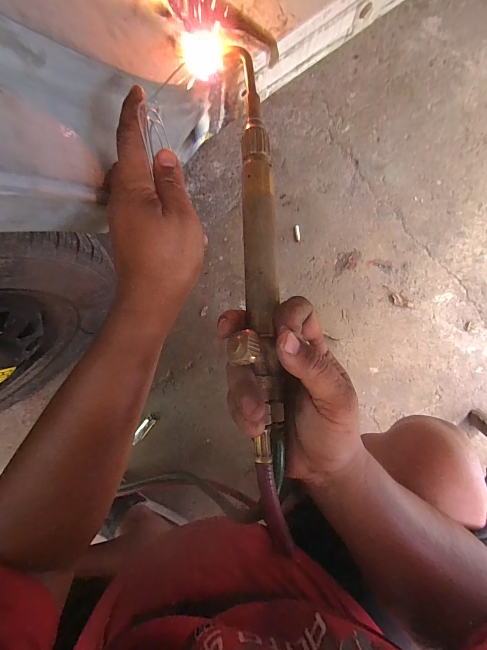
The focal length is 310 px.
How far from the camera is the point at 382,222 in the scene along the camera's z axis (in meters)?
0.732

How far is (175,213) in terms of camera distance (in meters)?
0.241

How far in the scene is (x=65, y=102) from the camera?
24.3 centimetres

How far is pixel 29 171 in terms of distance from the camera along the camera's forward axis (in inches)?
7.86

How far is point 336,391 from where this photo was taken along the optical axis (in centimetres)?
21.5

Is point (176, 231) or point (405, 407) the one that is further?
point (405, 407)

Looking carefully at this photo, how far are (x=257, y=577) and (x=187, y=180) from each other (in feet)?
2.501

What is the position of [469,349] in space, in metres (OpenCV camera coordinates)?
(0.524, 0.057, 0.721)

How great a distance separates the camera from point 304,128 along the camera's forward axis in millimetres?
747

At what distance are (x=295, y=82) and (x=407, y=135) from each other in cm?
29.5

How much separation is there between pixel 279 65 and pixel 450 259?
0.577 meters

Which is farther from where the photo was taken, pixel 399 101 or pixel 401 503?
pixel 399 101

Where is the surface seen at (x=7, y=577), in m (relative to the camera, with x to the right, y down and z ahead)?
(-0.164, 0.175, 0.216)

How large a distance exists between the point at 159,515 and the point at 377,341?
63.3 centimetres

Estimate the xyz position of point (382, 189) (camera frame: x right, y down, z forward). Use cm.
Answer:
(32.8, -31.9, 73.6)

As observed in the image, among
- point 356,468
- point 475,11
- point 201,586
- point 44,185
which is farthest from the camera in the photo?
point 475,11

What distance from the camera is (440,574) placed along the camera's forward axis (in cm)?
26.0

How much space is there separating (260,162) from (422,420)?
367mm

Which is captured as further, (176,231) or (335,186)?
(335,186)

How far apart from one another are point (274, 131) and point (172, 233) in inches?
26.09

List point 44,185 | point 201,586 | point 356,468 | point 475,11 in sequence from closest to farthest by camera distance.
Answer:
point 44,185, point 356,468, point 201,586, point 475,11

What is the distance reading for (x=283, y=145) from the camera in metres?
0.753

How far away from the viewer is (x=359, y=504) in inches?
10.11
